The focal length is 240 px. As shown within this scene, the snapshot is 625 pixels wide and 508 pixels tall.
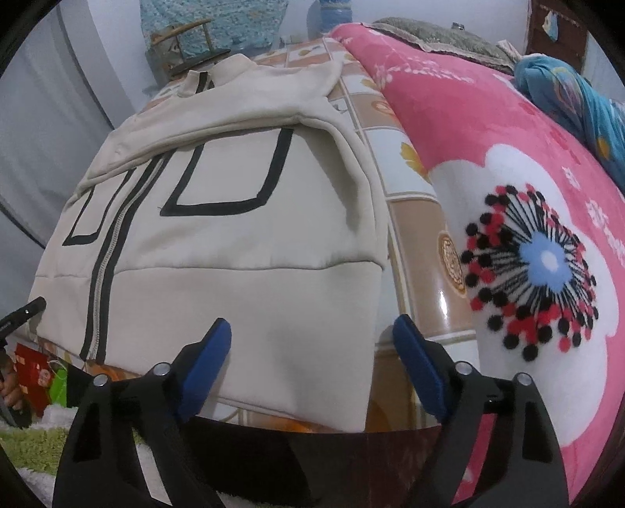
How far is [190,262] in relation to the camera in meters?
0.167

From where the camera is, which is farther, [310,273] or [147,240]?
[147,240]

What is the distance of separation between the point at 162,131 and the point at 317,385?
0.406 meters

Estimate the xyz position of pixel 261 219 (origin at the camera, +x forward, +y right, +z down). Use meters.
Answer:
(0.180, -0.036, -0.030)

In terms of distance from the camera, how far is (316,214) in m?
0.172

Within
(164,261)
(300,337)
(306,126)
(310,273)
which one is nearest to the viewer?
(300,337)

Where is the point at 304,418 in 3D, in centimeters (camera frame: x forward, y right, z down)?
(10.7, -0.2, 8.4)

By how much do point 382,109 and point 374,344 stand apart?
0.248m

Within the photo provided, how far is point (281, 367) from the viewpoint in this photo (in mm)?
123

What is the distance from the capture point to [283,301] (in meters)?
0.142

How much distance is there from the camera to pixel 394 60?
294 mm

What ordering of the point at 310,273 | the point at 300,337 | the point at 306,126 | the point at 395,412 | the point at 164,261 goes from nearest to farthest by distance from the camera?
the point at 395,412
the point at 300,337
the point at 310,273
the point at 164,261
the point at 306,126

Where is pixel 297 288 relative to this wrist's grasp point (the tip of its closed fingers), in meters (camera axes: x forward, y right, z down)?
(0.016, -0.009, -0.018)

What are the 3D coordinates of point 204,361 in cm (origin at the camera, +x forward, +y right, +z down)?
(8.2, -4.1, 4.0)

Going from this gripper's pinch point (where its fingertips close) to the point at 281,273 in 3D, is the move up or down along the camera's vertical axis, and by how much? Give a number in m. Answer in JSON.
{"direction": "up", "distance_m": 0.027}

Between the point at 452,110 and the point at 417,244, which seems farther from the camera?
the point at 452,110

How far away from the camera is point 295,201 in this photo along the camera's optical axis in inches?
7.18

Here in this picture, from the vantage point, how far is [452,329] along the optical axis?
110 millimetres

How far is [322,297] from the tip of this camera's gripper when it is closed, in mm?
18

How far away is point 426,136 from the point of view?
198 mm

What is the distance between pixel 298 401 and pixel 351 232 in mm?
107

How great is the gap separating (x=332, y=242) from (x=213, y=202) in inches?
4.60

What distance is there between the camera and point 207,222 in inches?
7.35

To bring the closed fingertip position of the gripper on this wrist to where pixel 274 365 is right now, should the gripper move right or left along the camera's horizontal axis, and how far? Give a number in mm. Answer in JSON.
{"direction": "left", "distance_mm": 20}

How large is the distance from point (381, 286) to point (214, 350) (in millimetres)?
93

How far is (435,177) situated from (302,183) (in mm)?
115

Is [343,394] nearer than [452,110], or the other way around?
[343,394]
